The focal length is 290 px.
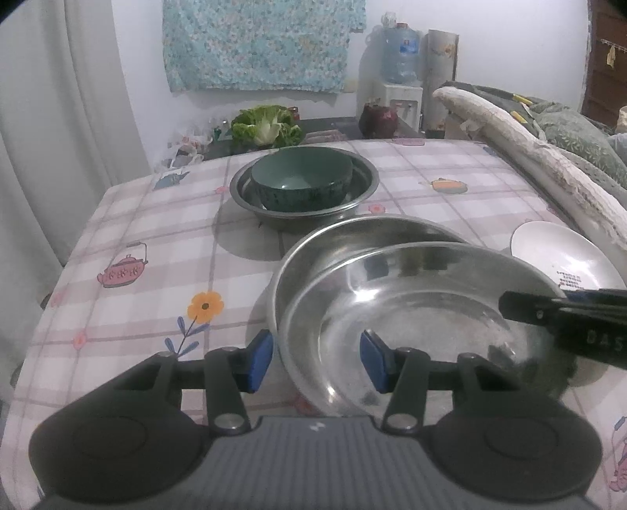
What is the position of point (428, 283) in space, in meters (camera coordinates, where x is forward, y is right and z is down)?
(0.201, 0.081, 0.012)

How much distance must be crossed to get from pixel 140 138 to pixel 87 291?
145.8cm

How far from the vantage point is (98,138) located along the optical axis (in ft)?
3.83

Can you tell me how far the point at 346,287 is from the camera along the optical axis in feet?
0.65

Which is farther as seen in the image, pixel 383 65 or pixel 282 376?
pixel 383 65

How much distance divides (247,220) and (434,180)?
27.3 cm

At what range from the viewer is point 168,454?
0.146 ft

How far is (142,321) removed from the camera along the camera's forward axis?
238 millimetres

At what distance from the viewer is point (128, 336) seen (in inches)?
8.87

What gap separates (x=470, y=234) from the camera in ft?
1.00

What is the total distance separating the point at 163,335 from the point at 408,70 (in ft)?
6.38

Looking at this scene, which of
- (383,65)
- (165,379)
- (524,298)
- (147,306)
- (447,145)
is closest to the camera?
(165,379)

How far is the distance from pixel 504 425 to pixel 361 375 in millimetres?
117

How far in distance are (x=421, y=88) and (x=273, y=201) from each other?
5.996 ft

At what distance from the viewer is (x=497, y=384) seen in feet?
0.23

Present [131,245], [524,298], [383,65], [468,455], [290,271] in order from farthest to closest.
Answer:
[383,65] → [131,245] → [290,271] → [524,298] → [468,455]

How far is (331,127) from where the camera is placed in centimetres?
71.8

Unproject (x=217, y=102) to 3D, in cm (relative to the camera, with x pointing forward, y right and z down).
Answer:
(171.9, -68.6, -114.1)

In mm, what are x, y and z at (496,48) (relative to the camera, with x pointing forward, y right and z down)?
(1403, 1352, -1637)

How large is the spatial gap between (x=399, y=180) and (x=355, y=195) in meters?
0.13

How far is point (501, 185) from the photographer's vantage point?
38.9 centimetres

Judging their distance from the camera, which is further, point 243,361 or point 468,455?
point 243,361

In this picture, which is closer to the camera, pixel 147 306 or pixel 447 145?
pixel 147 306
